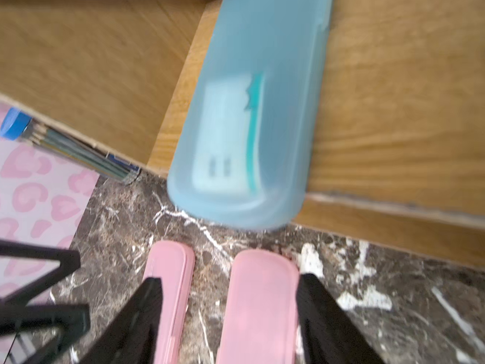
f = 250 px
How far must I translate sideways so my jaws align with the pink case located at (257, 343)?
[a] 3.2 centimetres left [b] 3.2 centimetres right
[b]
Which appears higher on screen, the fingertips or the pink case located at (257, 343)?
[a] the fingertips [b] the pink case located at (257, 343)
[a]
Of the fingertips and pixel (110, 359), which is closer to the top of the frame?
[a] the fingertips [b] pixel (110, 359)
[a]
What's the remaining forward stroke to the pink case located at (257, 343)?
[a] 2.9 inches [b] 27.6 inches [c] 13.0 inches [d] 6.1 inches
[a]
